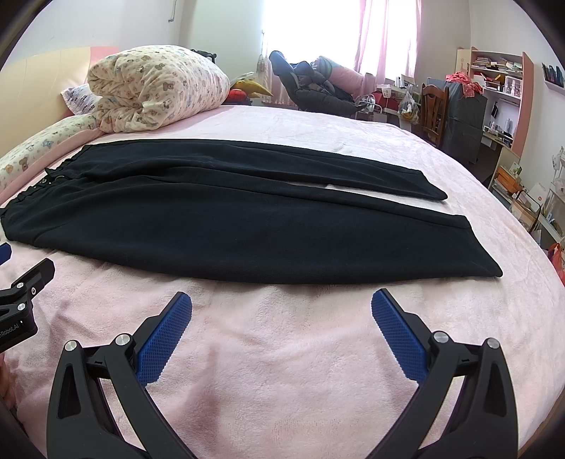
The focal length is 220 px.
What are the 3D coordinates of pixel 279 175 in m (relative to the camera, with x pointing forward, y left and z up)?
(0.334, 0.006, 0.085)

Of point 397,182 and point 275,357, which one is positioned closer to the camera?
point 275,357

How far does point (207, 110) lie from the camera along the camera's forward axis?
94.5cm

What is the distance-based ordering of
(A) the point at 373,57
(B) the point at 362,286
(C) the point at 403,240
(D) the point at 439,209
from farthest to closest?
(A) the point at 373,57, (D) the point at 439,209, (C) the point at 403,240, (B) the point at 362,286

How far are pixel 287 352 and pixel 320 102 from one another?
169.9cm

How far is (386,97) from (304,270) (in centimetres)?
222.6

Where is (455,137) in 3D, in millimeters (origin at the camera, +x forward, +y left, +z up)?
(1250, -1418, 755)

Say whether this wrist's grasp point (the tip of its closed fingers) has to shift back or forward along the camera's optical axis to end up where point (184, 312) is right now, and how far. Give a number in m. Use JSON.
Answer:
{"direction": "back", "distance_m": 0.023}

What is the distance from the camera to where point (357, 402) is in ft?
0.305

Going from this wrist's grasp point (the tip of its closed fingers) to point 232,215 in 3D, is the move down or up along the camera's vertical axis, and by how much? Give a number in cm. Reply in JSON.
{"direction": "up", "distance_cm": 5.3}

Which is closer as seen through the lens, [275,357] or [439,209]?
[275,357]

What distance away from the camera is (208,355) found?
115mm

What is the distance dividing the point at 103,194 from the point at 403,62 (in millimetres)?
2958

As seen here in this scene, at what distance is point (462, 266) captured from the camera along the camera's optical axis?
0.614ft

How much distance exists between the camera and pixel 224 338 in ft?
0.416

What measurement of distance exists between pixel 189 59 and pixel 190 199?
2.718 ft

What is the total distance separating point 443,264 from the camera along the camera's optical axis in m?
0.190

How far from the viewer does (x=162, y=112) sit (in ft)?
1.857

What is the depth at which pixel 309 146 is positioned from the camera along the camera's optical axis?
0.540 m

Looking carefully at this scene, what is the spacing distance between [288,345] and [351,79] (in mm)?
1897

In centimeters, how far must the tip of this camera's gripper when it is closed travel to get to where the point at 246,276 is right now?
5.1

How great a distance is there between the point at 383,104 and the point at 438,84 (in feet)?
2.119

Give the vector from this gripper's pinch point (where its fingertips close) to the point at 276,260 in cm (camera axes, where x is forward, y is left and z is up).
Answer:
(5.8, 0.7, 1.0)

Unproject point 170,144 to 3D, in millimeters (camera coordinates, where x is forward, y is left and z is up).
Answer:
(433, 263, 199)

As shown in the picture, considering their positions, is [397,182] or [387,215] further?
[397,182]

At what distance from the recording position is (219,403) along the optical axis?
0.293 feet

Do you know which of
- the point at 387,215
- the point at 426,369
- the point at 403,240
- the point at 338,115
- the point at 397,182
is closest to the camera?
the point at 426,369
